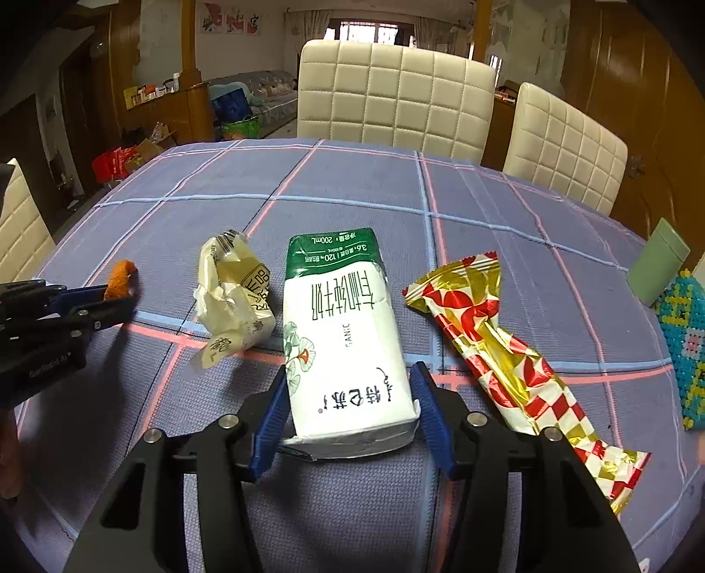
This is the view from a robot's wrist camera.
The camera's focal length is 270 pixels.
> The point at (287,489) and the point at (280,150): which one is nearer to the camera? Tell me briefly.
The point at (287,489), I think.
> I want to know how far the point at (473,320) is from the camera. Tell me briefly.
Around 15.4 cm.
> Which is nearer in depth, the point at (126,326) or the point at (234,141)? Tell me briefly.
The point at (126,326), it seems.
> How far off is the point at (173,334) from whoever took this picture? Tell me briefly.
14.6 cm from the camera.
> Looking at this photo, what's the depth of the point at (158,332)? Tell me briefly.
14.5 cm from the camera.
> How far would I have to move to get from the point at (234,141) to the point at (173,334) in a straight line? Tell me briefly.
41.2 cm or so.
